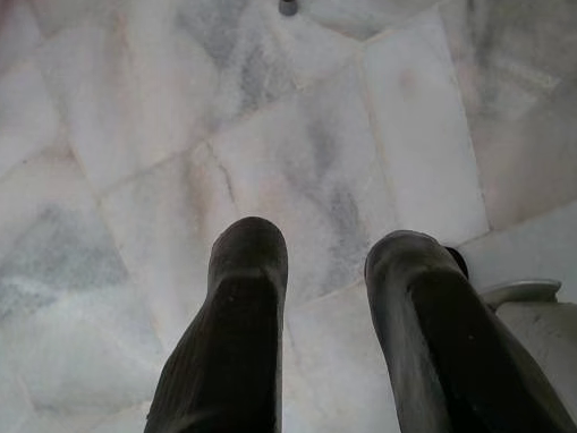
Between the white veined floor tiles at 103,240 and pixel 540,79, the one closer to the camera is pixel 540,79.
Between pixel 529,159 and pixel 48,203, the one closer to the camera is pixel 529,159.
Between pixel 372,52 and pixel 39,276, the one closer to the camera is pixel 372,52.
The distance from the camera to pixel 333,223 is 633 millimetres.
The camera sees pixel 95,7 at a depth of 726 millimetres.
